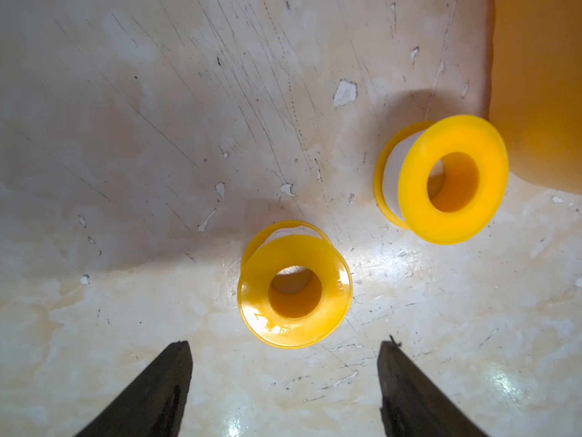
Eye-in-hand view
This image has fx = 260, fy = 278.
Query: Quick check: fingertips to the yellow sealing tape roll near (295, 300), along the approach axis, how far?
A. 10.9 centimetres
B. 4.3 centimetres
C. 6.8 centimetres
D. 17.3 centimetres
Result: B
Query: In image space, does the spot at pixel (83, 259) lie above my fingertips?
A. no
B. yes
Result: B
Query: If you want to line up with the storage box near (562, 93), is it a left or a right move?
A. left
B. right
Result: B
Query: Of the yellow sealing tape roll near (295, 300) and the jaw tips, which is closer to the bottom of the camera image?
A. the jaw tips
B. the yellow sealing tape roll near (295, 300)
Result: A
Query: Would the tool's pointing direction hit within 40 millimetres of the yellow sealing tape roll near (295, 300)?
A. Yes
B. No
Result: A
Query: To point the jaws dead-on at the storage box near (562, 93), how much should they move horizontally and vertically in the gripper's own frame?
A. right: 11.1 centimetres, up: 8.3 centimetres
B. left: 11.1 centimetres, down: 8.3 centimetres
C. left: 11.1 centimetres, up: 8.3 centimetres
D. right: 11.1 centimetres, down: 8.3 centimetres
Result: A
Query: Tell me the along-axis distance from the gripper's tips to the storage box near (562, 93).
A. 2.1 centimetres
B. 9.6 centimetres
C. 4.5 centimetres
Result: C
